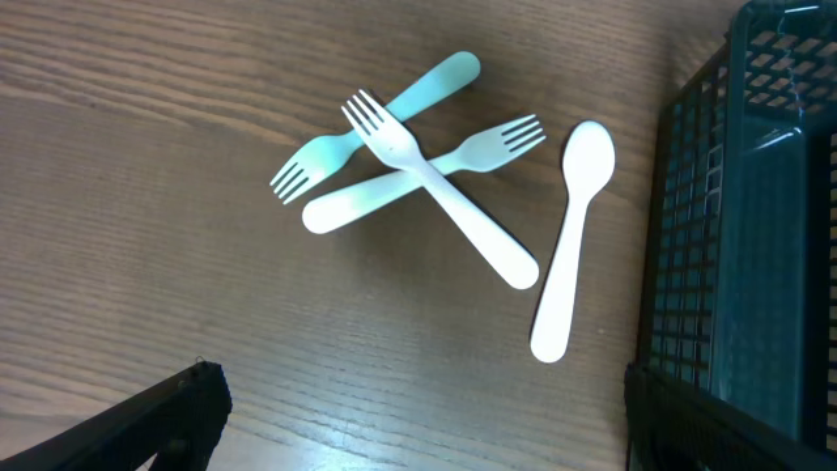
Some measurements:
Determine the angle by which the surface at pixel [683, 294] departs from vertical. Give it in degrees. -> 7
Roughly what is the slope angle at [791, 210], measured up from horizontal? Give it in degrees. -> 1
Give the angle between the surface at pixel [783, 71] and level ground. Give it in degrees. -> 85
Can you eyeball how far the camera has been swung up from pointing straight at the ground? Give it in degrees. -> 9
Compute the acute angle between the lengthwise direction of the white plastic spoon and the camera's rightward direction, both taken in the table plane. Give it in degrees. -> 77
